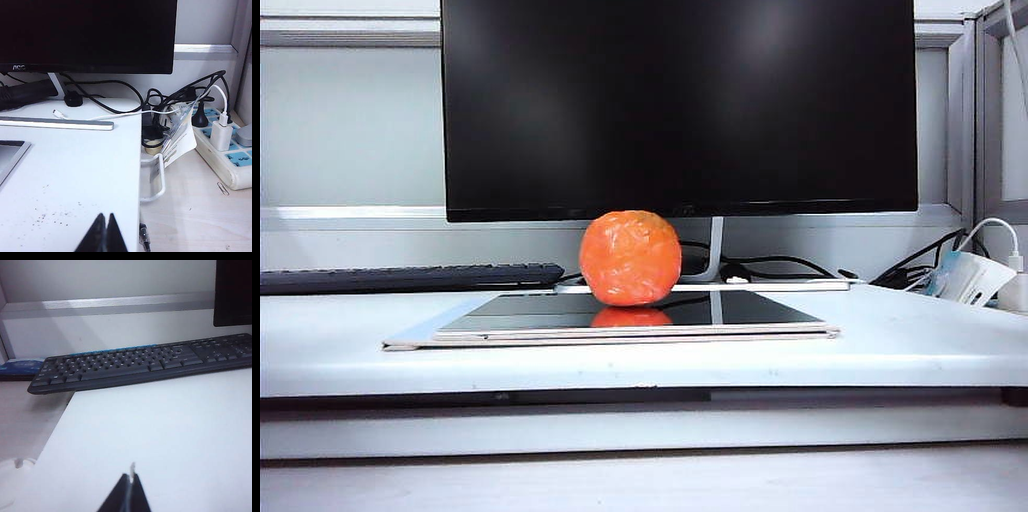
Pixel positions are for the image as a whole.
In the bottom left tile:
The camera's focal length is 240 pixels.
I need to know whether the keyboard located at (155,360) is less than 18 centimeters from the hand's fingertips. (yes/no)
no

